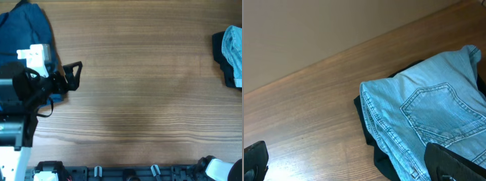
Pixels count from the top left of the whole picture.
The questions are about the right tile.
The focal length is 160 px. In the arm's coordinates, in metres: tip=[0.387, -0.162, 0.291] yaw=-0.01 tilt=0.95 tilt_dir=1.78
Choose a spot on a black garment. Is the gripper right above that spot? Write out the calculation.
Black garment: at (384, 156)
Spot straight below the gripper: (388, 169)
Error right in the image ≈ -0.004 m
Error up in the image ≈ 0.023 m
Image right, in the arm's axes = (cos(yaw), sin(yaw)) = (cos(-0.01), sin(-0.01)) = (1.000, -0.010)
Image up, in the arm's axes = (-sin(yaw), cos(yaw)) = (0.010, 1.000)
Move = error right × image right + error up × image up = -0.004 × (1.000, -0.010) + 0.023 × (0.010, 1.000) = (-0.004, 0.023) m
Target = tip + move = (0.387, -0.162) + (-0.004, 0.023) = (0.383, -0.139) m
Distance to move = √((-0.004)² + 0.023²) = 0.023 m
Lined up (within 0.02 m)? 0.023 ≥ 0.02, so no
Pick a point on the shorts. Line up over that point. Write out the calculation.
Shorts: at (432, 107)
Spot straight below the gripper: (388, 169)
Error right in the image ≈ 0.099 m
Error up in the image ≈ 0.111 m
Image right, in the arm's axes = (cos(yaw), sin(yaw)) = (cos(-0.01), sin(-0.01)) = (1.000, -0.010)
Image up, in the arm's axes = (-sin(yaw), cos(yaw)) = (0.010, 1.000)
Move = error right × image right + error up × image up = 0.099 × (1.000, -0.010) + 0.111 × (0.010, 1.000) = (0.100, 0.110) m
Target = tip + move = (0.387, -0.162) + (0.100, 0.110) = (0.487, -0.052) m
Distance to move = √(0.100² + 0.110²) = 0.149 m
Lined up before moving (within 0.02 m)? 0.149 ≥ 0.02, so no
